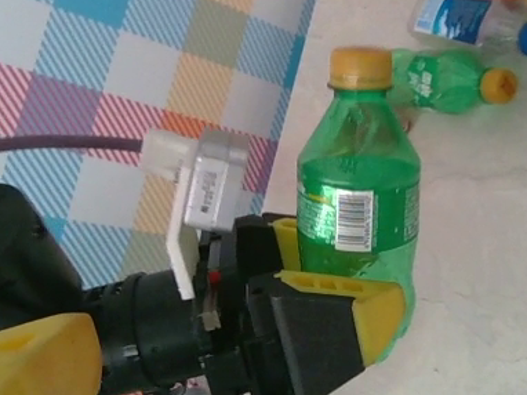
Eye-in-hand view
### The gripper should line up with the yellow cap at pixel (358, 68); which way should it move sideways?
right

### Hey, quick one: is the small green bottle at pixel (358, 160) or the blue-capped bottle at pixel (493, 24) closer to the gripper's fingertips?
small green bottle

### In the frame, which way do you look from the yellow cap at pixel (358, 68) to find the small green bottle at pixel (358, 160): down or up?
down

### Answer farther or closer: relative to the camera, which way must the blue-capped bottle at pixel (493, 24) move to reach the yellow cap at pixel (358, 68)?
closer

